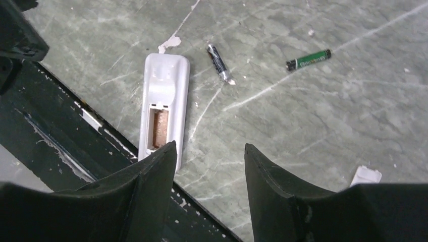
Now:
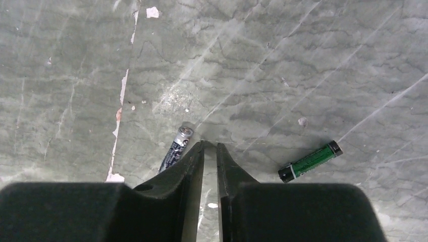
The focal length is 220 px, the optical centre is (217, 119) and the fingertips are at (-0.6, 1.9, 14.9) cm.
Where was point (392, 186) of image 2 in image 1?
[358, 101]
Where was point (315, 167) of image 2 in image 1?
[310, 69]
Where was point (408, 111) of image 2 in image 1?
[375, 44]
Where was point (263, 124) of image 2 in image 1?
[286, 27]
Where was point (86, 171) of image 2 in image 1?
[158, 29]
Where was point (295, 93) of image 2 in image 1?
[311, 12]
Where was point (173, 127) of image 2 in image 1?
[231, 13]
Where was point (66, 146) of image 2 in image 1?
[156, 7]
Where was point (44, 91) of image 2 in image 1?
out of view
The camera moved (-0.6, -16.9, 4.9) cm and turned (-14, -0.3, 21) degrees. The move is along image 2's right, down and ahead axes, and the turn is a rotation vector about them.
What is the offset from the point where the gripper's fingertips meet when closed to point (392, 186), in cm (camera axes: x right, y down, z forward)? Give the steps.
In image 1: (358, 101)
Lens distortion: small
Corrected for the turn = (358, 101) rotated by (14, 0.3, -21) degrees = (344, -10)
Disparity in y = -10 − 186 = -196 px
Pixels from centre = -10 − 119 = -129 px
Depth = (focal length × move down − pixels from centre × move ahead) ÷ disparity = (220 × (-16.9) − (-129) × 4.9) ÷ (-196) = (-3718 − (-632.1)) ÷ (-196) = -3085.9 ÷ (-196) = 15.7 cm
Right of the camera ≈ 12.7 cm
Down from the camera ≈ 4.8 cm
Offset = (right, down, depth) − fingertips = (12.7, 4.8, 15.7) − (-0.6, 1.9, 14.9) = (13.3, 2.9, 0.8) cm
Is that point where the fingertips would close? no
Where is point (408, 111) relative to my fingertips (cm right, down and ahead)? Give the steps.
In image 1: (375, 44)
Lens distortion: small
Corrected for the turn = (375, 44) rotated by (14, 0.3, -21) degrees = (348, -87)
Disparity in y = -87 − 111 = -198 px
Pixels from centre = -87 − 119 = -206 px
Depth = (focal length × move down − pixels from centre × move ahead) ÷ disparity = (220 × (-16.9) − (-206) × 4.9) ÷ (-198) = (-3718 − (-1009.4)) ÷ (-198) = -2708.6 ÷ (-198) = 13.7 cm
Right of the camera = (x − centre x) × depth ÷ focal length = (408 − 217) × 13.7 ÷ 220 = 11.9 cm
Down from the camera = (y − centre y) × depth ÷ focal length = (111 − 119) × 13.7 ÷ 220 = -0.5 cm
Offset = (right, down, depth) − fingertips = (11.9, -0.5, 13.7) − (-0.6, 1.9, 14.9) = (12.5, -2.4, -1.2) cm
Is that point where the fingertips would close? no
